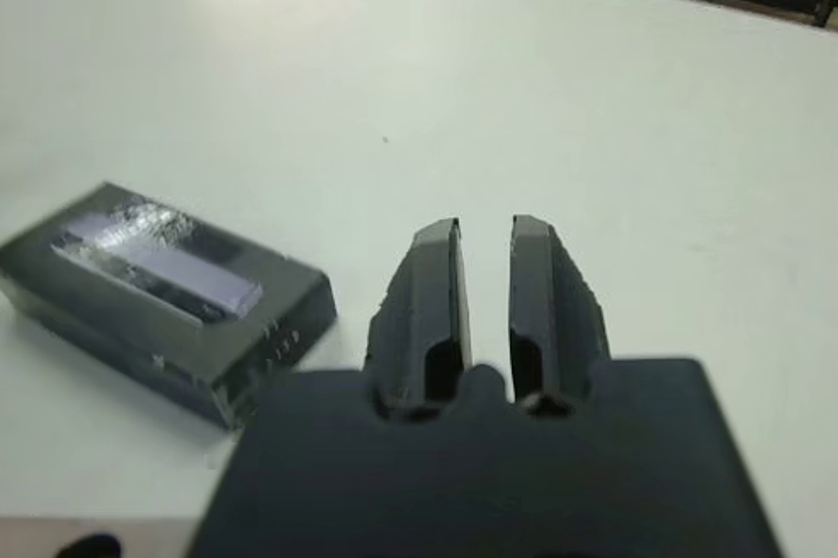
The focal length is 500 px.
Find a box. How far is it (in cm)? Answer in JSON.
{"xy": [191, 308], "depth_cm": 17.2}
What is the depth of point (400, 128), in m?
0.313
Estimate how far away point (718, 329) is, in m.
0.212
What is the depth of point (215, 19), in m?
0.423
